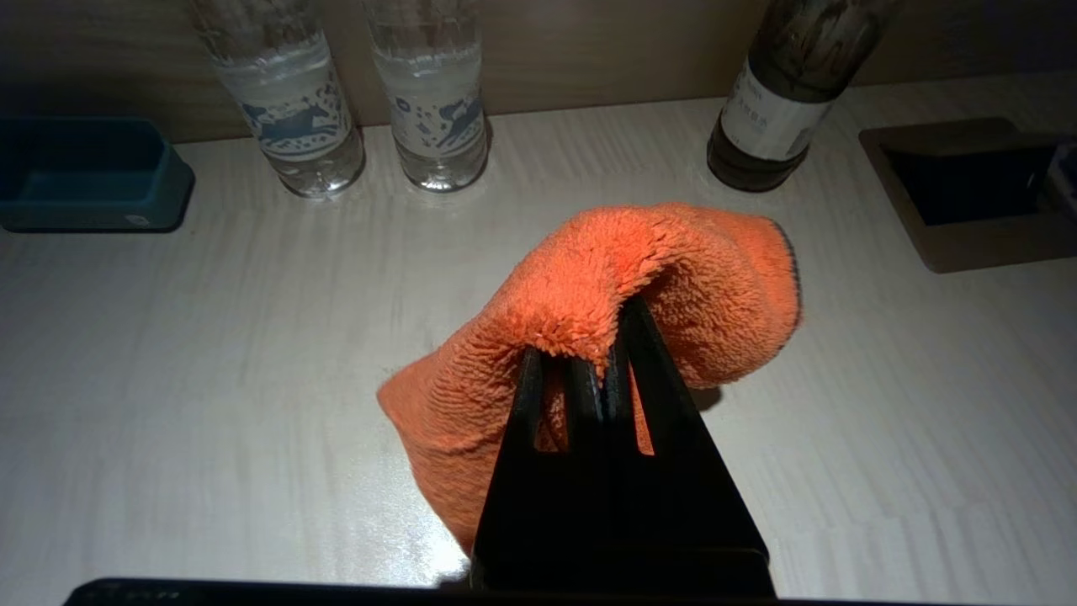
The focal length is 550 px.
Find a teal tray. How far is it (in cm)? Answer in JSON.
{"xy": [84, 172], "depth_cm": 38.0}
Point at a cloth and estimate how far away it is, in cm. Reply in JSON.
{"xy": [673, 278], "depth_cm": 13.5}
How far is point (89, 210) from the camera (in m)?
0.344
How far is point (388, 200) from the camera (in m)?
0.393
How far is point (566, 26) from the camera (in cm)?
36.4
